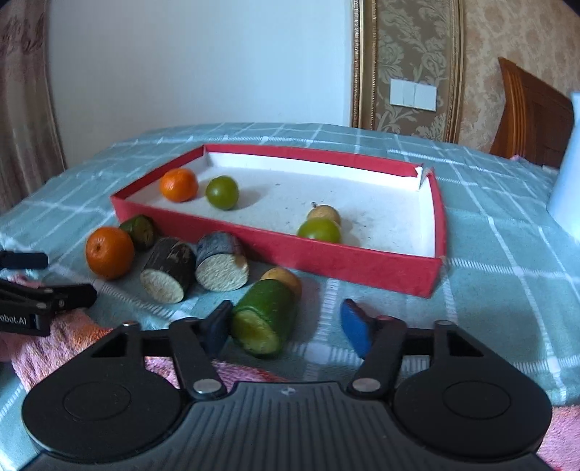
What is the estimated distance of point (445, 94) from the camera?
708 millimetres

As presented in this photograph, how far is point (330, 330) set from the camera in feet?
0.504

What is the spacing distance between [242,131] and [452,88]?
730 mm

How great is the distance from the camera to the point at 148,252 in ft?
0.712

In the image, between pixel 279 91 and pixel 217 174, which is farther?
pixel 279 91

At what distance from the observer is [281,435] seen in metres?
0.042

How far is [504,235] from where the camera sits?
231 millimetres

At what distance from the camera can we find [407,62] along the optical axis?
0.659 metres

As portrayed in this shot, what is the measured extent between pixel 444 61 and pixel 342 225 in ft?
2.789

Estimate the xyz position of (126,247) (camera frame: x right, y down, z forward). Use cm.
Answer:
(-12.5, 0.5, 18.4)

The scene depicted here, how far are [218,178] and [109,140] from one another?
0.963 m

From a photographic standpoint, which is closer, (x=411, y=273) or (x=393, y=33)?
(x=411, y=273)

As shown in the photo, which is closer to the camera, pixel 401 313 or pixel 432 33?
pixel 401 313

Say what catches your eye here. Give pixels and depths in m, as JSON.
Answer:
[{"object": "pink towel", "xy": [65, 337], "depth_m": 0.116}, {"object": "cut cucumber", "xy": [264, 319], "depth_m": 0.129}, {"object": "red tray", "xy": [336, 259], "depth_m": 0.174}, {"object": "longan", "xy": [285, 277], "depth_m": 0.161}, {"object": "green fruit", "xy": [319, 230], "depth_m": 0.188}, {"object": "green tomato", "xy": [222, 192], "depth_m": 0.256}]

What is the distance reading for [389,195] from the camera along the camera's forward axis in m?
0.293

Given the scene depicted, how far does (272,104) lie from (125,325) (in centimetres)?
89.7

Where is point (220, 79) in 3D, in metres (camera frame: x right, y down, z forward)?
(-0.228, -0.548, 0.778)

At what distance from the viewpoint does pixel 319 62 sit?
0.746 m
